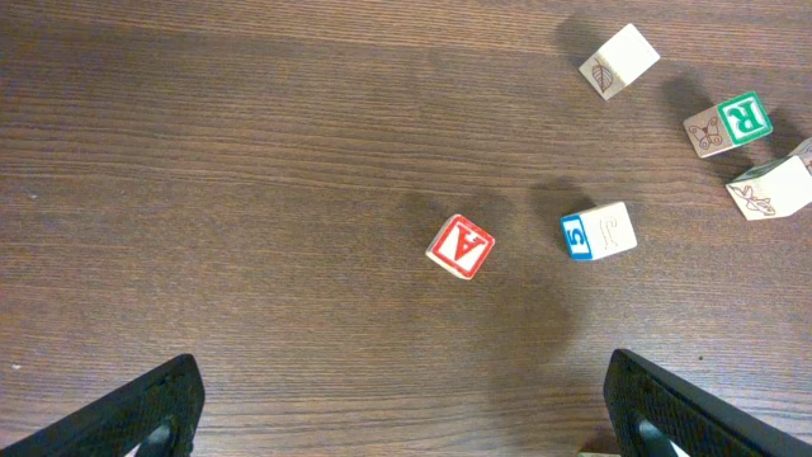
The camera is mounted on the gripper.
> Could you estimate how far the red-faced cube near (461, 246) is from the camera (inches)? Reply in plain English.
The red-faced cube near (461, 246) has a depth from the camera of 9.8 in.
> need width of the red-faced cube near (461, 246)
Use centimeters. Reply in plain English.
The red-faced cube near (461, 246) is roughly 3.1 cm across.
